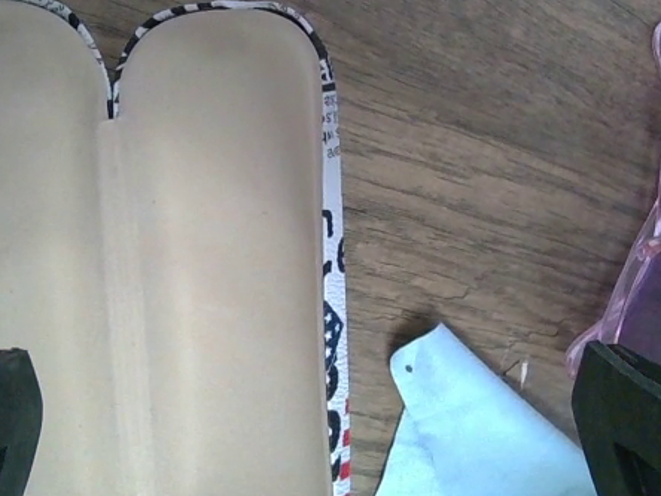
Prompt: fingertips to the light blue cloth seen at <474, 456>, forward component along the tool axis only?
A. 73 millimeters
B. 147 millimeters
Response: A

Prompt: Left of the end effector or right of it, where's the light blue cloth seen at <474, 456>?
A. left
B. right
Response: B

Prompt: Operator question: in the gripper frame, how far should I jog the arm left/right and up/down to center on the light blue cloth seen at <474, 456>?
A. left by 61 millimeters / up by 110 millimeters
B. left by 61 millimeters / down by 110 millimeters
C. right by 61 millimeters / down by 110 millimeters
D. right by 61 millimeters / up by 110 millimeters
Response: C

